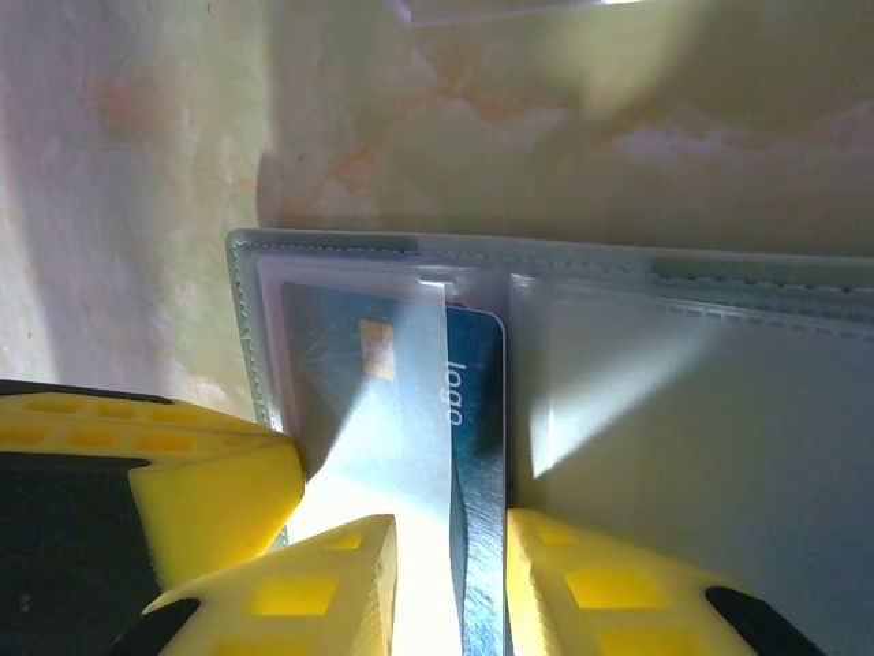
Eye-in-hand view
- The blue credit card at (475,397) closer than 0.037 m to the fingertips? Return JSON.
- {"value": true}
